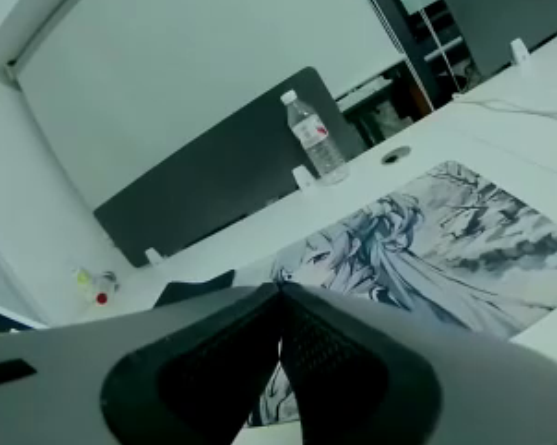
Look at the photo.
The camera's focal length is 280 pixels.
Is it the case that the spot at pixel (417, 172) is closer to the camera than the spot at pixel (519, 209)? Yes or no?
no
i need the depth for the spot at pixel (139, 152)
The spot at pixel (139, 152) sits about 88.3 centimetres away.
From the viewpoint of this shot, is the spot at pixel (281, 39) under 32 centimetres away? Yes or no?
no
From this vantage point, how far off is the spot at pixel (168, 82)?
About 76.4 centimetres.
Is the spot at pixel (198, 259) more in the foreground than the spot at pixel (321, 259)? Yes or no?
no
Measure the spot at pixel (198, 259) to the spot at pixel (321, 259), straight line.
Approximately 39.6 centimetres.
